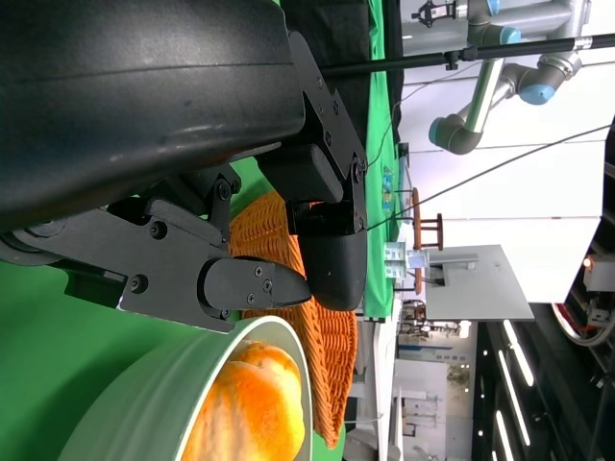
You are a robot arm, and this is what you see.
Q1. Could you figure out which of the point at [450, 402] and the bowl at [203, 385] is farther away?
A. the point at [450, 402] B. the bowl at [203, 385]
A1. A

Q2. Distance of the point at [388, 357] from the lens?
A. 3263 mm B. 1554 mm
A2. B

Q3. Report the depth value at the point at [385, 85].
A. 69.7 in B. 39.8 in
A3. B

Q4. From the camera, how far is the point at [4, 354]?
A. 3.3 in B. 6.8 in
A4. B

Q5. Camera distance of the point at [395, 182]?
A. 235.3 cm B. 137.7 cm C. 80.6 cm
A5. B

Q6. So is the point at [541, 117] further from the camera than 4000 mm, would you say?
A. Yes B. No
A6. B

